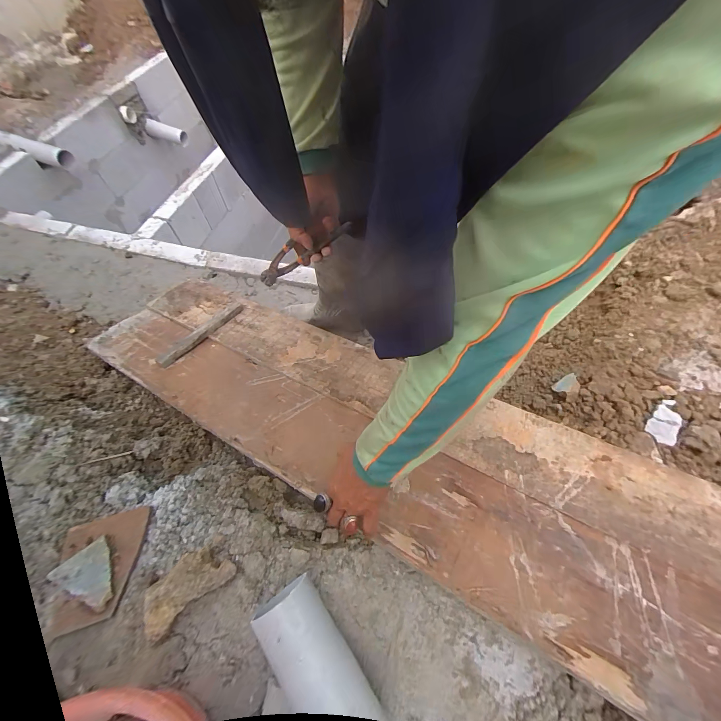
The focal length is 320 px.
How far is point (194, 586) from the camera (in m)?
0.468
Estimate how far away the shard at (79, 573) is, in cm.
50.3
